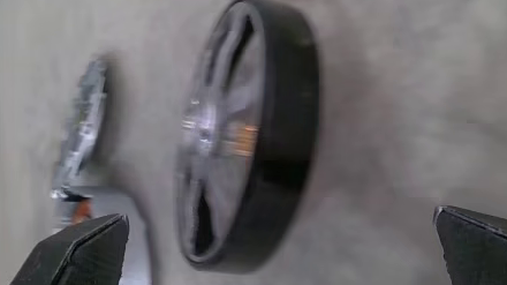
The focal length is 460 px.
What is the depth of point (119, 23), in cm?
27.6
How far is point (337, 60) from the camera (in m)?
0.135
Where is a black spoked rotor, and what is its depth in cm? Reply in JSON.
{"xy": [243, 222], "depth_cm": 12.8}
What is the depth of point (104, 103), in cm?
28.2
